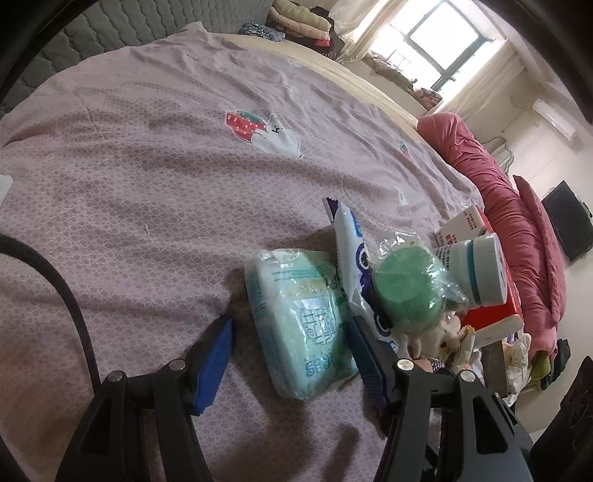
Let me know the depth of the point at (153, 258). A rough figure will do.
10 centimeters
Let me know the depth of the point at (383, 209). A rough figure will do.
24 centimeters
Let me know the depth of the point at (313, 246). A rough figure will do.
15 centimeters
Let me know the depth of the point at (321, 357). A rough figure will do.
10 centimeters
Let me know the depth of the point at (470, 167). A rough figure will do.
80 centimeters
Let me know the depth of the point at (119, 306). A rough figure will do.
8 centimeters
